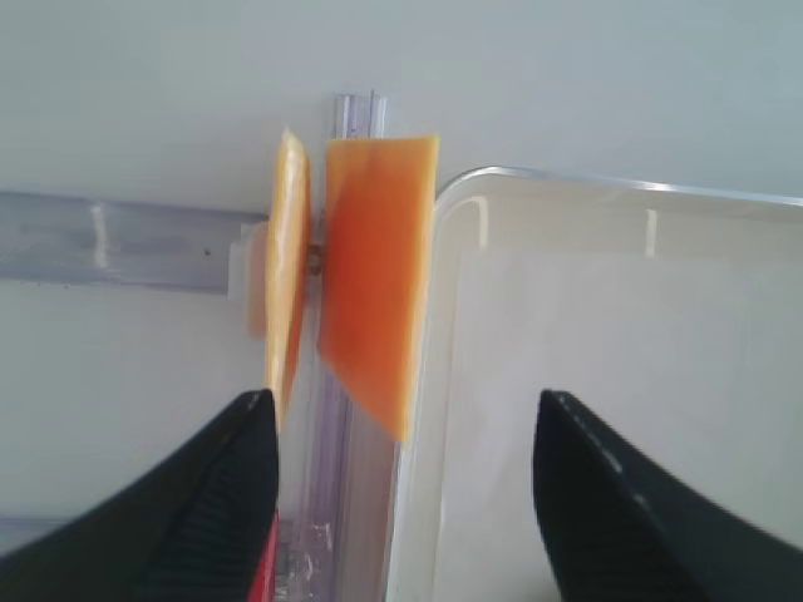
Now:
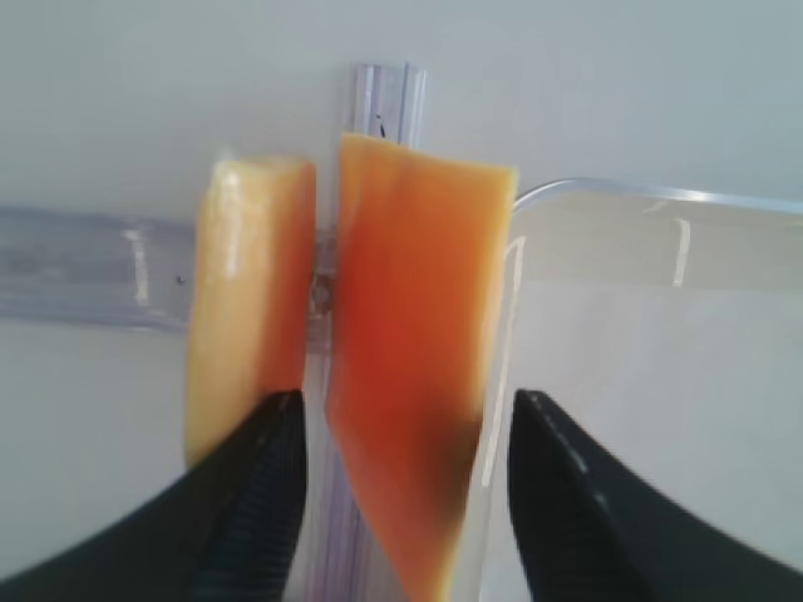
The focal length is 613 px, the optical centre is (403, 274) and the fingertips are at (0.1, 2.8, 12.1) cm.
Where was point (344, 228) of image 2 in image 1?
[330, 208]
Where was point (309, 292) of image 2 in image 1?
[306, 258]
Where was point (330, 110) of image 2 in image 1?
[319, 126]
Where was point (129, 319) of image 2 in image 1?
[178, 283]
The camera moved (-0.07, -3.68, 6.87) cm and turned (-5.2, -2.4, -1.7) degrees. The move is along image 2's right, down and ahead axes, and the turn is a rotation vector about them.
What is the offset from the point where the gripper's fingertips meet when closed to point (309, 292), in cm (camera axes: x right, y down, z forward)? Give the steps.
In image 1: (306, 258)
Lens distortion: small
Without the rotation = (306, 258) rotated by (5.2, 2.4, 1.7) degrees = (333, 200)
Disparity in y = 200 − 292 = -92 px
Pixels from centre = 200 − 274 = -74 px
Depth = (focal length × move down − pixels from centre × move ahead) ÷ disparity = (613 × (-3.68) − (-74) × 6.87) ÷ (-92) = (-2255.84 − (-508.38)) ÷ (-92) = -1747.46 ÷ (-92) = 19.0 cm
Right of the camera = (x − centre x) × depth ÷ focal length = (309 − 403) × 19.0 ÷ 613 = -2.9 cm
Down from the camera = (y − centre y) × depth ÷ focal length = (292 − 274) × 19.0 ÷ 613 = 0.6 cm
Offset = (right, down, depth) − fingertips = (-2.9, 0.6, 19.0) − (0.1, 2.8, 12.1) = (-3.0, -2.2, 6.9) cm
Between the fingers? no
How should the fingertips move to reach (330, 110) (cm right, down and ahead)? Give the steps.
In image 1: (319, 126)
Lens distortion: small
Without the rotation = (319, 126) rotated by (5.2, 2.4, 1.7) degrees = (348, 64)
Disparity in y = 64 − 110 = -46 px
Pixels from centre = 64 − 274 = -210 px
Depth = (focal length × move down − pixels from centre × move ahead) ÷ disparity = (613 × (-3.68) − (-210) × 6.87) ÷ (-46) = (-2255.84 − (-1442.7)) ÷ (-46) = -813.14 ÷ (-46) = 17.7 cm
Right of the camera = (x − centre x) × depth ÷ focal length = (330 − 403) × 17.7 ÷ 613 = -2.1 cm
Down from the camera = (y − centre y) × depth ÷ focal length = (110 − 274) × 17.7 ÷ 613 = -4.7 cm
Offset = (right, down, depth) − fingertips = (-2.1, -4.7, 17.7) − (0.1, 2.8, 12.1) = (-2.2, -7.5, 5.6) cm
Between the fingers? no
